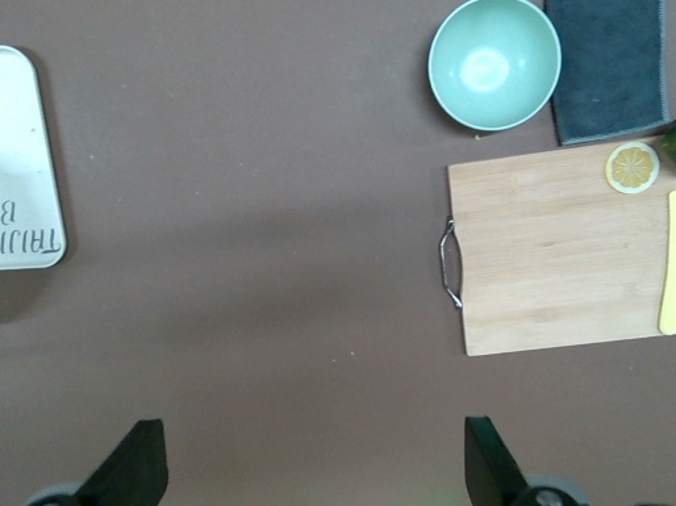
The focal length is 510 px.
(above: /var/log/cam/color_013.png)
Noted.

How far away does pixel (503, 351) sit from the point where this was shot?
0.621m.

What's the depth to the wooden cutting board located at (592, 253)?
0.584m.

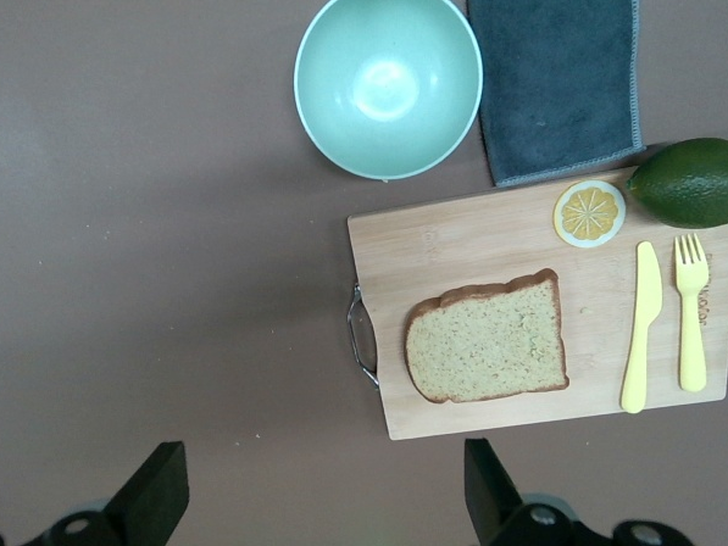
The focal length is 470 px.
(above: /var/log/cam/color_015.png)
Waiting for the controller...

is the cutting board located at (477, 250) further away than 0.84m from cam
No.

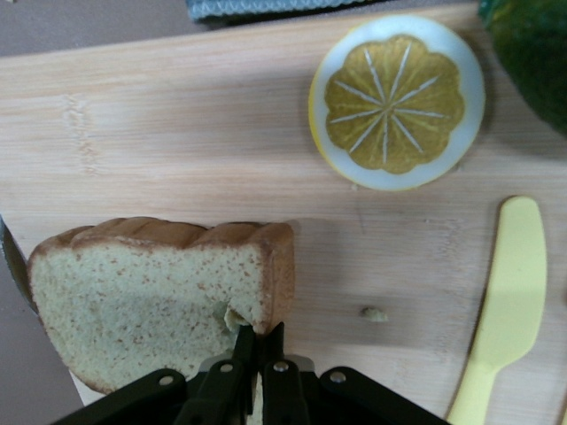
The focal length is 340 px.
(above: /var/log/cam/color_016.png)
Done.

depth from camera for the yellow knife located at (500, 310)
0.140m.

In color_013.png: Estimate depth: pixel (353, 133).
0.583m.

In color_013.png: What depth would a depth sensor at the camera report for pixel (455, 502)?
0.685m.

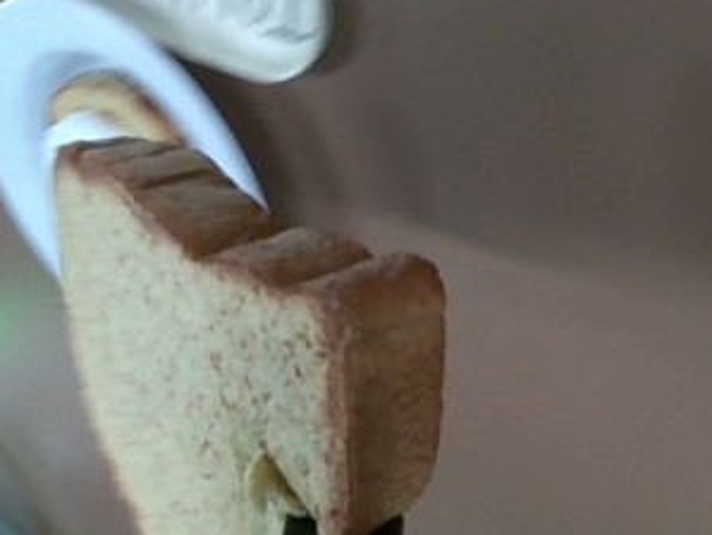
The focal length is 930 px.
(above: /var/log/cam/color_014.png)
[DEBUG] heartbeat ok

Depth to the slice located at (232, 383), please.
0.159m.

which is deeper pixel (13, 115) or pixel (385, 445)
Pixel (13, 115).

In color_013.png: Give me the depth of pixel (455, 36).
0.528m.

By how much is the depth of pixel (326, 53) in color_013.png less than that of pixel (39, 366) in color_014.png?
0.215m.

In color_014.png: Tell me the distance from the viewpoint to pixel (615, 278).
0.366m.

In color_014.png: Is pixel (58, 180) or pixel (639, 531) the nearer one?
Pixel (58, 180).

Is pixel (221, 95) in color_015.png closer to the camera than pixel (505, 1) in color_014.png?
No.

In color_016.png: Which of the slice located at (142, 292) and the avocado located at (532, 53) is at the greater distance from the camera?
The slice.

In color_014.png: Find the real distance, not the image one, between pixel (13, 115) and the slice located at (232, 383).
0.415m.

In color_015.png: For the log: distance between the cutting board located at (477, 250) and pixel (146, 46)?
0.322m.

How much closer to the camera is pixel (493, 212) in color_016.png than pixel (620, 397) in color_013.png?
0.504m.

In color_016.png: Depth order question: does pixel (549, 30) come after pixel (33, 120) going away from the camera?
No.

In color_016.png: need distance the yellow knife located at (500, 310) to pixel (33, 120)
0.222m.

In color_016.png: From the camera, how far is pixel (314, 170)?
0.136m.

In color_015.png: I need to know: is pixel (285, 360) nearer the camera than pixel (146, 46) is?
No.

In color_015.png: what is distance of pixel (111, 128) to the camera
0.398m.

